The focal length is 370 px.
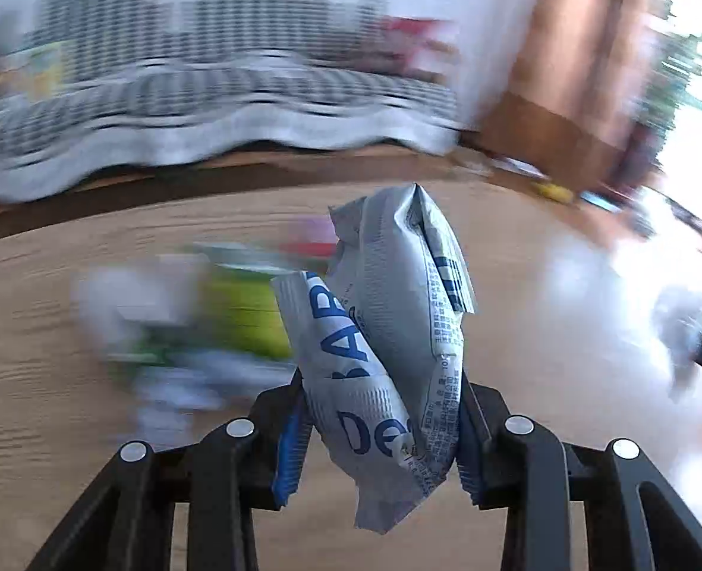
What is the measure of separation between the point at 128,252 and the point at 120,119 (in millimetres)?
593

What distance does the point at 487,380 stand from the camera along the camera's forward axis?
28.4cm

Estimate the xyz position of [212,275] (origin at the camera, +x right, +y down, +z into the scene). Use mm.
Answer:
(-100, -7, 252)

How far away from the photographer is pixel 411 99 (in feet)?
3.297

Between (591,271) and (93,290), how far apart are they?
0.583 m

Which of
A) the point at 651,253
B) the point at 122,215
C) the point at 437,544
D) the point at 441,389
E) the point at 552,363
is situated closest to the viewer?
the point at 441,389

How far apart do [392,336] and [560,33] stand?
230.9 centimetres

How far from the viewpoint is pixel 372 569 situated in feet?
0.548

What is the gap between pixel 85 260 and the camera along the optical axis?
1.055 feet

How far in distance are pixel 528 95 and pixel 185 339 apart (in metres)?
2.277

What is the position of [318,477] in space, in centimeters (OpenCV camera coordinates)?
(-2.2, 12.3, 21.1)

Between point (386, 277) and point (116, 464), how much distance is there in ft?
0.278

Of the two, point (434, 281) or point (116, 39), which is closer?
point (434, 281)

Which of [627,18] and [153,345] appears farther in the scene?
[627,18]

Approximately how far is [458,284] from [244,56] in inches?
54.92

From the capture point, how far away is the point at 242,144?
870 mm

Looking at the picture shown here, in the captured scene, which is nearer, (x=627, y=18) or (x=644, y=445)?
(x=644, y=445)

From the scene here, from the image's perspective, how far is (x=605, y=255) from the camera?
1.572ft

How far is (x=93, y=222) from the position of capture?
0.371 metres

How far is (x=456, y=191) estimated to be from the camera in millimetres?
550

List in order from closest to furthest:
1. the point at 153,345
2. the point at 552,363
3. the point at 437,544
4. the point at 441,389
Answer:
the point at 441,389, the point at 437,544, the point at 153,345, the point at 552,363

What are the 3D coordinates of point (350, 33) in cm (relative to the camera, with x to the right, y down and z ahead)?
(-1.9, -103.5, 125.0)

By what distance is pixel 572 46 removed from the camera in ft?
4.887
